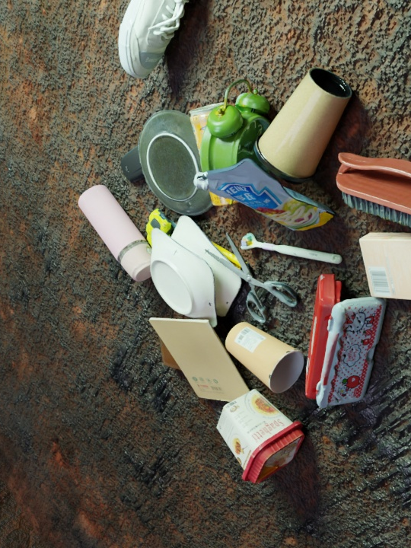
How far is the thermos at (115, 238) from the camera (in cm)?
131.4
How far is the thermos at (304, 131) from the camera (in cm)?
89.6
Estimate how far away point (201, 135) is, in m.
1.015
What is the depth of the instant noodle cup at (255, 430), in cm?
122.0
